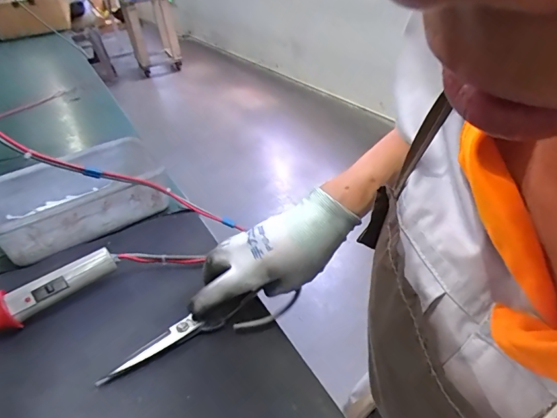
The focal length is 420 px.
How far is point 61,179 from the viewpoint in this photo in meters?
0.648

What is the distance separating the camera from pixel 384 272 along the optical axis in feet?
0.690

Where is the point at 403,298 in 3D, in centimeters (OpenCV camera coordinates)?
(5.7, 4.1, 18.8)

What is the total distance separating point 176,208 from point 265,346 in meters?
0.298

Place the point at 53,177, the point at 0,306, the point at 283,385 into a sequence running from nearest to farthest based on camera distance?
the point at 283,385 < the point at 0,306 < the point at 53,177

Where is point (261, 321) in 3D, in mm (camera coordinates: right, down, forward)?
(-16, 108, 400)

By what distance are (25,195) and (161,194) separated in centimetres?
20.6

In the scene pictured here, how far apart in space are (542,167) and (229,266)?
0.952ft

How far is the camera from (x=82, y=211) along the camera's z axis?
53.4 cm

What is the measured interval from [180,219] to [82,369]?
0.235m

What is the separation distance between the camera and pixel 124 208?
1.862 feet

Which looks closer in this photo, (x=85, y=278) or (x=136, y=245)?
(x=85, y=278)

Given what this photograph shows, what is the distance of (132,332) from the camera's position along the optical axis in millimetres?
430

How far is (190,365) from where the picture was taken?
379 mm

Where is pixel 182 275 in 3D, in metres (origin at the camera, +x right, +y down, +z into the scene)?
(-0.111, 0.076, 0.484)

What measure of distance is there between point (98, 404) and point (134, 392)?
0.030 meters

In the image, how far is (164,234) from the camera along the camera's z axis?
0.570 m

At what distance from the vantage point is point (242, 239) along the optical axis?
41.0 centimetres

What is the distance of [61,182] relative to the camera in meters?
0.649

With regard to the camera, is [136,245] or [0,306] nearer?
[0,306]

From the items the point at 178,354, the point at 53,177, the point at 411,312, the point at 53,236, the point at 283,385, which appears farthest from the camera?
the point at 53,177

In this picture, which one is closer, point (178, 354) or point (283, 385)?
point (283, 385)

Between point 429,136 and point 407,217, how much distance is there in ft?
0.144
